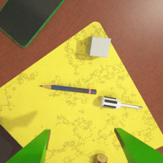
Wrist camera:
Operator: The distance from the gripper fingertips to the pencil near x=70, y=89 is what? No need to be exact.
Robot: That's about 13 cm.
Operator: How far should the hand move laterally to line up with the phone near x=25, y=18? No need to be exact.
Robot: Maybe 9 cm to the left.
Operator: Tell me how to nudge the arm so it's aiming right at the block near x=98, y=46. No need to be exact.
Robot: 3 cm to the right and 8 cm up, roughly.
